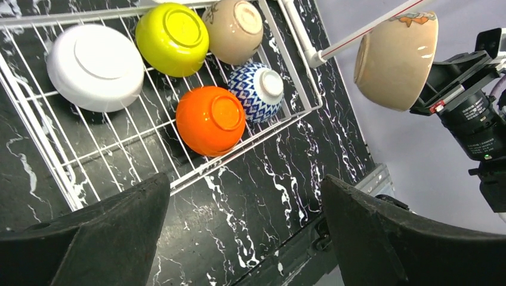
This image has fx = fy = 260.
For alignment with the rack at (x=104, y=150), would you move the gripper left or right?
left

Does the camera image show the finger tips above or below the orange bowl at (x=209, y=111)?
below

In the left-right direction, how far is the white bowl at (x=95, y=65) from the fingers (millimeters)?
left 172

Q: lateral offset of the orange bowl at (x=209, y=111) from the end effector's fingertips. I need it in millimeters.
left 53

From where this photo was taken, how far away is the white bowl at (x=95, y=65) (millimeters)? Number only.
291

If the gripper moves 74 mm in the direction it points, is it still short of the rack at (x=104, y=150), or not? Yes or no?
yes

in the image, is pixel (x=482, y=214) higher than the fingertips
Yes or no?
no

